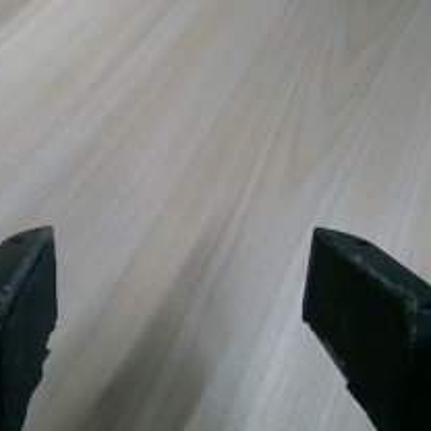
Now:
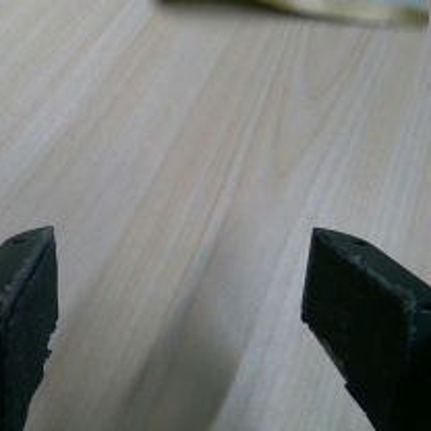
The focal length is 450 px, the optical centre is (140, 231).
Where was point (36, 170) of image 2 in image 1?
[76, 163]
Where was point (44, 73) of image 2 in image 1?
[86, 77]
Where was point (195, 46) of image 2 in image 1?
[223, 61]
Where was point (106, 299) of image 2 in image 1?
[136, 281]
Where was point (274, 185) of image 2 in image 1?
[290, 189]
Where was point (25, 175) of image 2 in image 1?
[67, 166]
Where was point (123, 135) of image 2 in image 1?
[155, 137]
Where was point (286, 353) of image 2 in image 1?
[298, 340]
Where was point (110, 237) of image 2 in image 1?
[141, 226]
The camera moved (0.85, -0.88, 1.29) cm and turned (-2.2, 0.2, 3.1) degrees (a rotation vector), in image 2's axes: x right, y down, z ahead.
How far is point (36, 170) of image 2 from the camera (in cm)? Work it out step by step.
Same point in image 1: (76, 163)
Lens distortion: small
With the camera's turn undone = (76, 163) rotated by (2.2, -0.2, -3.1) degrees = (70, 149)
Shift in x = 70 − 36 = 34 px
Pixels from centre = 70 − 140 = -70 px
Depth = (focal length × move right − pixels from centre × move ahead) / shift = (450 × 0.85 − (-70) × 1.29) / 34 = (382.5 − (-90.3)) / 34 = 472.8 / 34 = 13.9 cm
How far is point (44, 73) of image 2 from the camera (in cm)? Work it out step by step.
Same point in image 1: (86, 77)
Lens distortion: small
With the camera's turn undone = (86, 77) rotated by (2.2, -0.2, -3.1) degrees = (75, 61)
Shift in x = 75 − 44 = 31 px
Pixels from centre = 75 − 140 = -65 px
Depth = (focal length × move right − pixels from centre × move ahead) / shift = (450 × 0.85 − (-65) × 1.29) / 31 = (382.5 − (-83.85)) / 31 = 466.35 / 31 = 15.0 cm
